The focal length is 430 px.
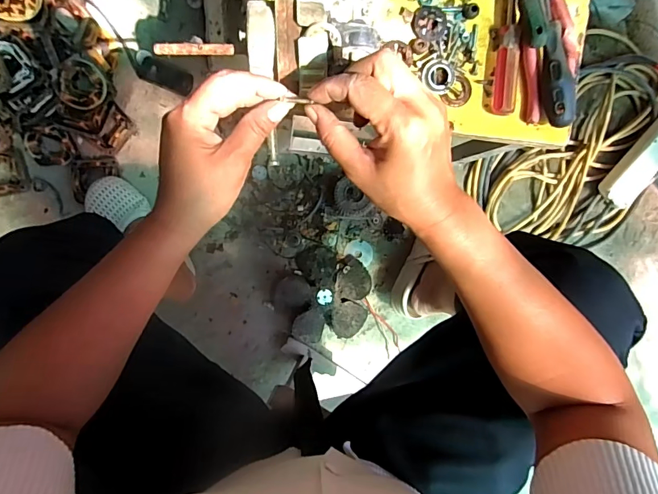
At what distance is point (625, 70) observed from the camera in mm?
867

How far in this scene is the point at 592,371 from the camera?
323mm

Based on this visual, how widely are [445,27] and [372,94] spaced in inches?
8.00

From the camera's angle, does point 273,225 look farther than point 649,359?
No

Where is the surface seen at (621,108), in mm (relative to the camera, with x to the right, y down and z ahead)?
(634, -300, 915)

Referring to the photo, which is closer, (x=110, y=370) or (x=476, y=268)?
(x=476, y=268)

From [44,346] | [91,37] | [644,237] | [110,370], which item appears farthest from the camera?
[644,237]

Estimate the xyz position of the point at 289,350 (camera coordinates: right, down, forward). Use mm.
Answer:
(-80, 208, 853)

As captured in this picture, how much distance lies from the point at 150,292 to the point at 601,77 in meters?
0.964

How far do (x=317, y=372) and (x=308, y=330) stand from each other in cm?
9.4

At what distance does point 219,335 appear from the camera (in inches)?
33.68

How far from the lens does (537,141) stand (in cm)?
44.1

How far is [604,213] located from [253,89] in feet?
2.860

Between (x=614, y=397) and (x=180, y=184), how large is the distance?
35.7 cm

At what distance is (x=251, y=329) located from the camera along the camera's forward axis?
2.820 ft

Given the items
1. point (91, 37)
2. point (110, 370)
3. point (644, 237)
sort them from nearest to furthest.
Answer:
point (110, 370), point (91, 37), point (644, 237)

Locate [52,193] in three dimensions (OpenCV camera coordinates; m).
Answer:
(-0.526, -0.102, 0.814)

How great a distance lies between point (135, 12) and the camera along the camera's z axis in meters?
0.801

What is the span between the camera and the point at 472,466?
1.400 feet

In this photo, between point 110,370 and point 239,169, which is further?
point 110,370

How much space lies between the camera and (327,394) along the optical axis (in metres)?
0.855

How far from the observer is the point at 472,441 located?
428 millimetres

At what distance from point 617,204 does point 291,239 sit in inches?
27.20
